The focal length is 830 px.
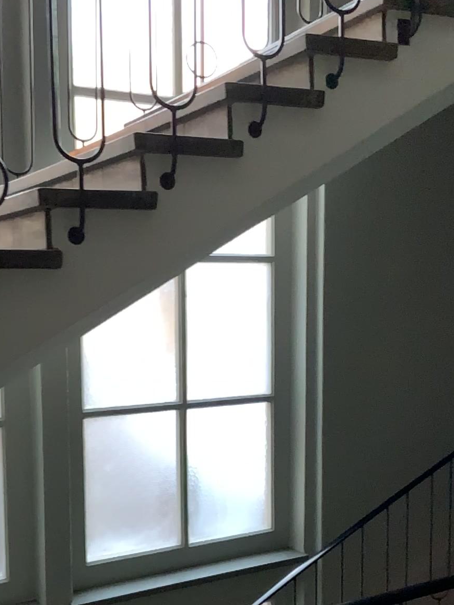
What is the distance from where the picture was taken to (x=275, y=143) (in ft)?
8.72

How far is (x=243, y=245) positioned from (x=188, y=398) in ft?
3.16

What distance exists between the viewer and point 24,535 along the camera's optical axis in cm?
423

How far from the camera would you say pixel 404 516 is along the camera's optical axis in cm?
492

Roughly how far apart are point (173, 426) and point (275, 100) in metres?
2.55

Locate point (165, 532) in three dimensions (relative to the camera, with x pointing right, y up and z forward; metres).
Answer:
(-0.36, -1.34, 4.79)

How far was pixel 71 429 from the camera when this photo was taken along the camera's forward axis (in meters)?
4.22

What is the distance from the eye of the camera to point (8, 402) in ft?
13.8

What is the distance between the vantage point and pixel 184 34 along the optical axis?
476 cm

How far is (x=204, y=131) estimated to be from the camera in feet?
8.30

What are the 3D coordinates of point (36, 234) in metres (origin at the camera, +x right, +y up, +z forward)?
(-0.52, 0.19, 2.30)

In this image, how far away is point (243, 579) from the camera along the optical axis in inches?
189

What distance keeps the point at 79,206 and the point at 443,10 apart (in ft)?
4.91

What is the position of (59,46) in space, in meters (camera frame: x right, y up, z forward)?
(-0.82, 1.26, 4.19)

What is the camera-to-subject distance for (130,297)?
2.48m
